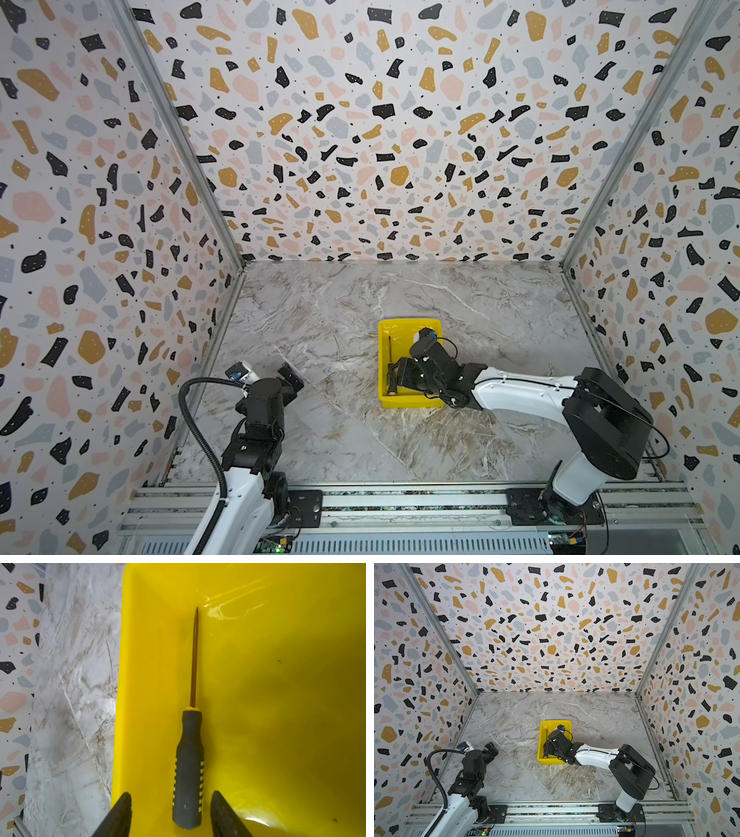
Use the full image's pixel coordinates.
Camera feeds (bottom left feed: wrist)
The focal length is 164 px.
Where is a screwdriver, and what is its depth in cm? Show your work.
Position in the image: (189, 764)
Endpoints: (186, 829), (197, 608)
Apparent size = sqrt((197 - 186)^2 + (829 - 608)^2) = 221 px
Physical size ≈ 18.4 cm
Depth = focal length * physical size / apparent size = 164 * 18.4 / 221 = 13.7 cm
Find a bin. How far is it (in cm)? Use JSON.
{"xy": [294, 689], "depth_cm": 11.9}
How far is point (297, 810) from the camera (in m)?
0.114
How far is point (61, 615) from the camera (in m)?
0.378
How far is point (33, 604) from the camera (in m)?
0.493
